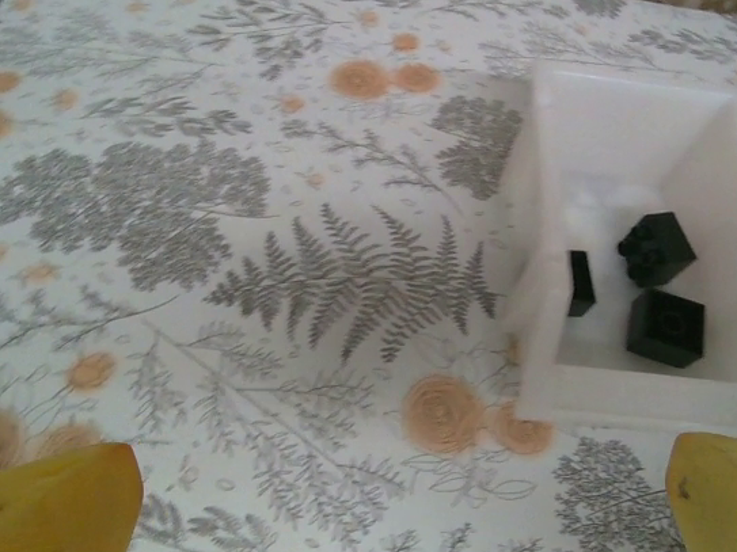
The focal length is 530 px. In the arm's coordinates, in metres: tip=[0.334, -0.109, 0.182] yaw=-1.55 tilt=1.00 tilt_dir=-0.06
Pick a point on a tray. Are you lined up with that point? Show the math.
Tray: pixel (536, 190)
Going straight down, the gripper lands at: (357, 540)
Gap right in the picture: about 0.081 m
Gap up in the picture: about 0.149 m
Picture right, in the arm's axes = (cos(yaw), sin(yaw)) = (cos(-1.55), sin(-1.55)) = (0.021, -1.000)
Picture up, in the arm's axes = (-sin(yaw), cos(yaw)) = (1.000, 0.021)
Move = gap right * picture right + gap up * picture up = 0.081 * (0.021, -1.000) + 0.149 * (1.000, 0.021) = (0.151, -0.078) m
Goal = tip + move = (0.334, -0.109) + (0.151, -0.078) = (0.485, -0.187) m
Length of the move = sqrt(0.151^2 + (-0.078)^2) = 0.170 m
Lined up (within 0.02 m)? 0.170 >= 0.02, so no
